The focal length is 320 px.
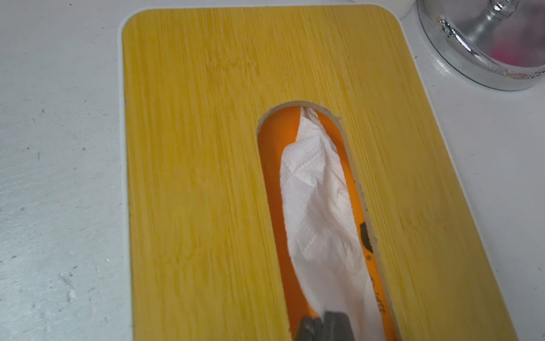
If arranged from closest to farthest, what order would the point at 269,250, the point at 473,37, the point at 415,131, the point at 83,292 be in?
the point at 269,250, the point at 415,131, the point at 83,292, the point at 473,37

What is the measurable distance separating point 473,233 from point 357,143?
0.185 feet

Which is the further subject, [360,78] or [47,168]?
[47,168]

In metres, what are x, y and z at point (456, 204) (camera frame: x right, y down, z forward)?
(0.076, 0.013, 0.128)

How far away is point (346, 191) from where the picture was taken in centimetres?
12.8

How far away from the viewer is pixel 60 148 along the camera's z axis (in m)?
0.210

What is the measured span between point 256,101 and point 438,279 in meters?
0.095

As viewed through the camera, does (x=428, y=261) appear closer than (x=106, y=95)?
Yes

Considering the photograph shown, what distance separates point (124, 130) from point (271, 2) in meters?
0.199

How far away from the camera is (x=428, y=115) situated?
0.143 m

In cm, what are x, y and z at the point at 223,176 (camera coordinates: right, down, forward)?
(-1.7, 0.2, 12.3)

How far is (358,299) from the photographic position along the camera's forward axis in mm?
116

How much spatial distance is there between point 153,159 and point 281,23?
0.275ft

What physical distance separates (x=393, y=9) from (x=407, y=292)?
241 mm

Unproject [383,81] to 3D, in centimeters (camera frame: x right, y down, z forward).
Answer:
(5.4, -4.0, 14.7)

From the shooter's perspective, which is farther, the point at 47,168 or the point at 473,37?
the point at 473,37

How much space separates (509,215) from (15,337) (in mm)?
326

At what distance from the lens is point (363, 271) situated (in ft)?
0.388

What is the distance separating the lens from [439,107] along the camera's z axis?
26.5 cm

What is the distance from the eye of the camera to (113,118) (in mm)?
220

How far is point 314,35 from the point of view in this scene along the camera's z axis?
0.493 feet

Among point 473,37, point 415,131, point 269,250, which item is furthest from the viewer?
point 473,37

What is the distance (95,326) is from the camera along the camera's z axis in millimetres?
185
